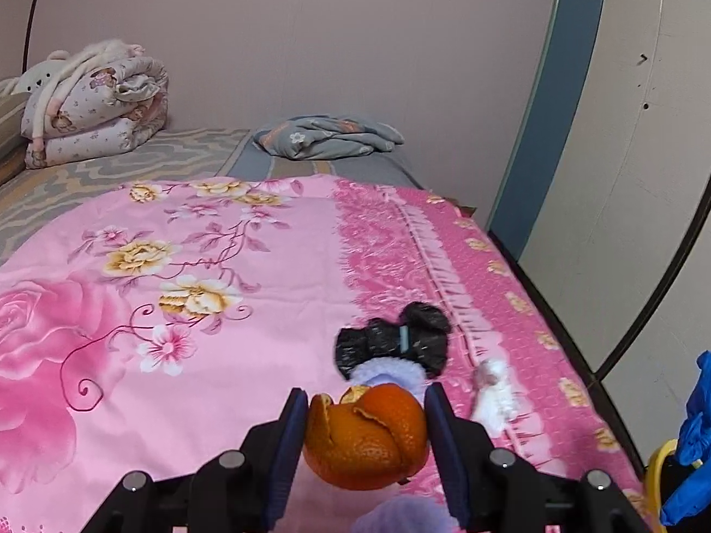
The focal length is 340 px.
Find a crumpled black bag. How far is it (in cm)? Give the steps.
Pixel: (393, 345)
Edges: (335, 341), (448, 341)
Apparent size = 448 − 335 = 113 px
Actual size ≈ 11.1 cm
Distance = focal length × actual size ÷ apparent size = 340 × 11.1 ÷ 113 = 33.4 cm
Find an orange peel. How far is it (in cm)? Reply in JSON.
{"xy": [365, 438], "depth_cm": 10.7}
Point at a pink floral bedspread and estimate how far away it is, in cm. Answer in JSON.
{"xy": [93, 323], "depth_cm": 28.1}
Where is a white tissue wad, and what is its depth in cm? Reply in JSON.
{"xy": [494, 389], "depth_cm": 29.2}
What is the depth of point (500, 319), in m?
0.426
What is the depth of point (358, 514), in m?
0.209
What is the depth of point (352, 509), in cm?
21.3
